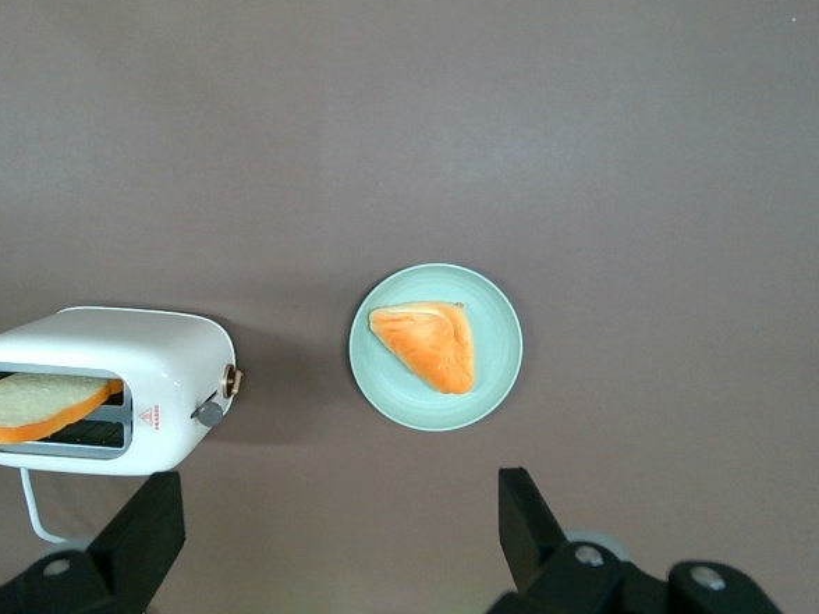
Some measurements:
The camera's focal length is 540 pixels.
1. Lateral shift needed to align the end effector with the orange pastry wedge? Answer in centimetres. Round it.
Right: 6 centimeters
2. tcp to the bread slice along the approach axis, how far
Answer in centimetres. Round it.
28 centimeters
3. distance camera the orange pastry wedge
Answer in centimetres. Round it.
60 centimeters
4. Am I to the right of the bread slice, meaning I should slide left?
Yes
